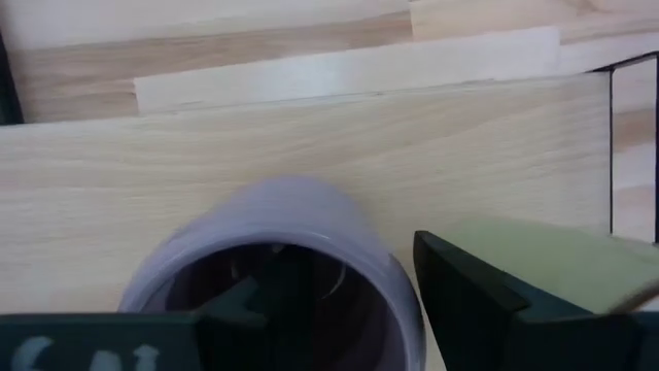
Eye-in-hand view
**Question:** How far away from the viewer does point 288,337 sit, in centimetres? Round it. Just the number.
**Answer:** 7

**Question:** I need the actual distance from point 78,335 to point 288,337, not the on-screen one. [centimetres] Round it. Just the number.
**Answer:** 4

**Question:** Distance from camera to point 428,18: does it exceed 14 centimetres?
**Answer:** yep

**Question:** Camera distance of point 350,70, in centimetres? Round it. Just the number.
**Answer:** 32

